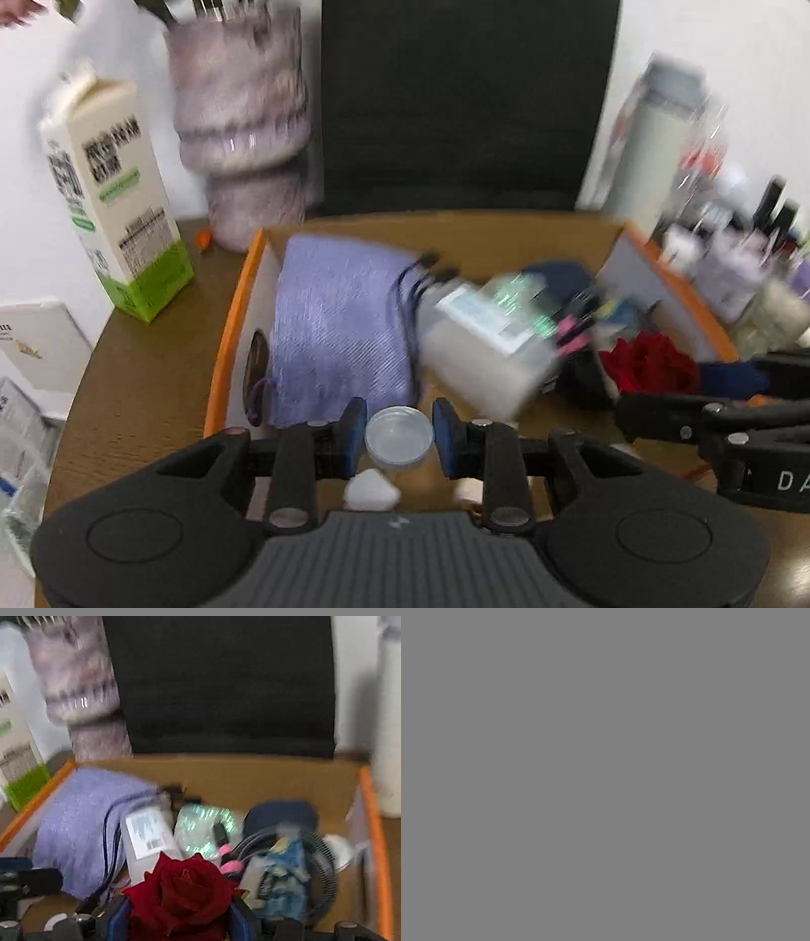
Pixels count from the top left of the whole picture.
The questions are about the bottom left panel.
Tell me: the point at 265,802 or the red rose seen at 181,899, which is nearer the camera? the red rose seen at 181,899
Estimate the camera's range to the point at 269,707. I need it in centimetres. ~35.0 cm
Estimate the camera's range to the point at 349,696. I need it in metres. ~0.417 m
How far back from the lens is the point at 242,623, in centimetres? ~30.8 cm
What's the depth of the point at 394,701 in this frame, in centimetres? ~26.9 cm
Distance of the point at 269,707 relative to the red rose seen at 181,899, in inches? ~10.7 in
